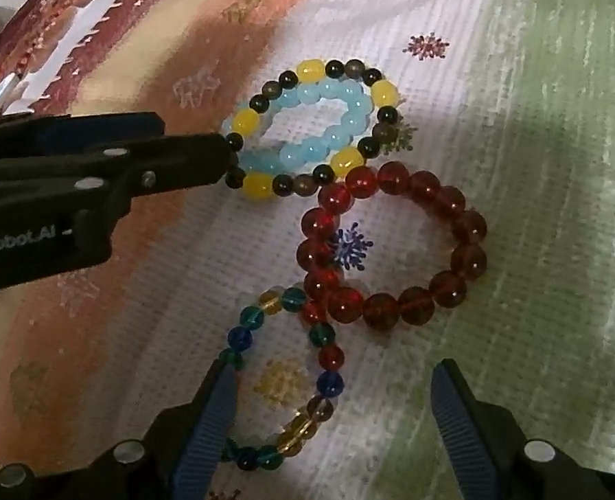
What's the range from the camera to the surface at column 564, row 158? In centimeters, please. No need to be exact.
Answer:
15 centimeters.
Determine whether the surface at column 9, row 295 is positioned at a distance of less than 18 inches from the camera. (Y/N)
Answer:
Y.
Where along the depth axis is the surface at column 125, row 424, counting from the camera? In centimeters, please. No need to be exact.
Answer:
17 centimeters.
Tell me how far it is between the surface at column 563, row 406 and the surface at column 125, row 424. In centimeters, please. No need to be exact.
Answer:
18 centimeters.
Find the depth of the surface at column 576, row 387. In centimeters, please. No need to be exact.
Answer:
12 centimeters.
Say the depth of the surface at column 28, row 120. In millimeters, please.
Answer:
137 millimeters.
